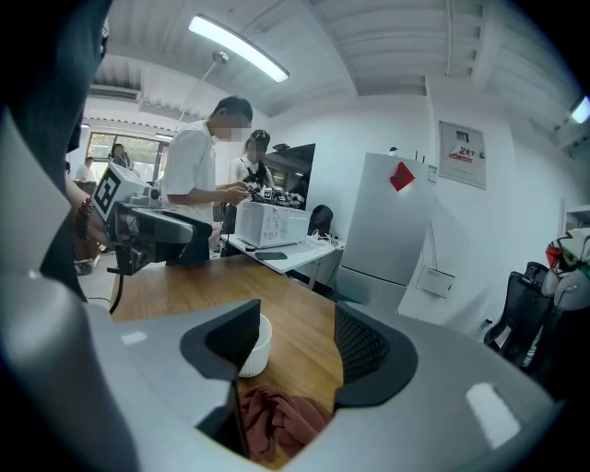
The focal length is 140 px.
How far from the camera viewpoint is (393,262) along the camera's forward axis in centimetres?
81.1

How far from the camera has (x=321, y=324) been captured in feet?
1.12

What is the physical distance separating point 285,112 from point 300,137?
80.0 cm

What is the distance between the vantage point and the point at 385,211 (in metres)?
0.81

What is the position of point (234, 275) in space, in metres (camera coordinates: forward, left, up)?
(0.507, 0.241, -0.158)

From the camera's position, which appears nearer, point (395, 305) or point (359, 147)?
point (395, 305)

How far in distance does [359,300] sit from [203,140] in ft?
4.40

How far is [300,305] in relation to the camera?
16.26 inches

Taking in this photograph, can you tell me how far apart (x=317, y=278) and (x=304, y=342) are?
1509 millimetres

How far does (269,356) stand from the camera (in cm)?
22.6

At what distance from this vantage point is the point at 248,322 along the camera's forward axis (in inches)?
3.06

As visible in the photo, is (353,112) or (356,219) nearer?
(356,219)

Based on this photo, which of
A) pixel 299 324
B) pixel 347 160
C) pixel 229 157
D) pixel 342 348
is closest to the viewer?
pixel 342 348

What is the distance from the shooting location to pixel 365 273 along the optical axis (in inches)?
35.84

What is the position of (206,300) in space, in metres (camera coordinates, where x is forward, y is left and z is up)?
(0.335, 0.254, -0.186)

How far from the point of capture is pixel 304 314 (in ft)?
1.22

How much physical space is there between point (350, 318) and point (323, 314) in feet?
1.23

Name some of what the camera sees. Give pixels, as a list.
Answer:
- cloth (277, 419)
